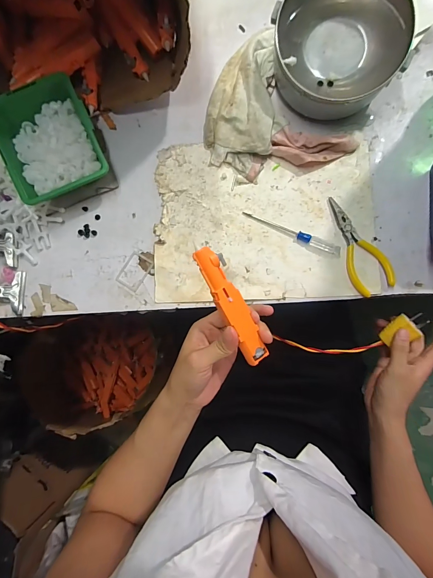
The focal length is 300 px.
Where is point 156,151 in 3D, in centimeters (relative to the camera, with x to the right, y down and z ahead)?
(-7.9, -18.1, 40.4)

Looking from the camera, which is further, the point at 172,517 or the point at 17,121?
the point at 17,121

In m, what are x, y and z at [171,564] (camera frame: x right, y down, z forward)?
(-0.030, 0.186, 0.197)

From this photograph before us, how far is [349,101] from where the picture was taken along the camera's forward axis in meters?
0.345

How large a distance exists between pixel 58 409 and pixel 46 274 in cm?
53.6

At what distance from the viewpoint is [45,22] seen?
38.9cm

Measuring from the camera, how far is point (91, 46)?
0.385 m

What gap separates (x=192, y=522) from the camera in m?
0.247

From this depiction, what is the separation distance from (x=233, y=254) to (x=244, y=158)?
12.3 cm

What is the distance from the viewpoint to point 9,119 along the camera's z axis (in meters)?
0.377

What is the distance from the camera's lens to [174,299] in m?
0.378

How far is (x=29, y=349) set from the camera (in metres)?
0.731

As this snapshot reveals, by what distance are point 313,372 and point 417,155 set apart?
323 mm

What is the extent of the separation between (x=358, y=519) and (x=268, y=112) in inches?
17.04

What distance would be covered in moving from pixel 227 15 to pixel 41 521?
1.093 m

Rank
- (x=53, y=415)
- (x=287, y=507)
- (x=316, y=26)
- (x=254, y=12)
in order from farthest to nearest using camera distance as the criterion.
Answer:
(x=53, y=415) → (x=254, y=12) → (x=316, y=26) → (x=287, y=507)

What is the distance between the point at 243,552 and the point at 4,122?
507mm

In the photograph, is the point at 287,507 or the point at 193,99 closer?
the point at 287,507

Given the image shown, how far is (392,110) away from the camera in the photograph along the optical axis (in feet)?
1.261

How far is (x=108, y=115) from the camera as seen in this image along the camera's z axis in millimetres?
413

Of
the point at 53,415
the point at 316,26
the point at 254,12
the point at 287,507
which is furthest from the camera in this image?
the point at 53,415

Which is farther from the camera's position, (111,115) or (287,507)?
(111,115)

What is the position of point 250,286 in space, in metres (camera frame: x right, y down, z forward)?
(0.042, -0.002, 0.373)
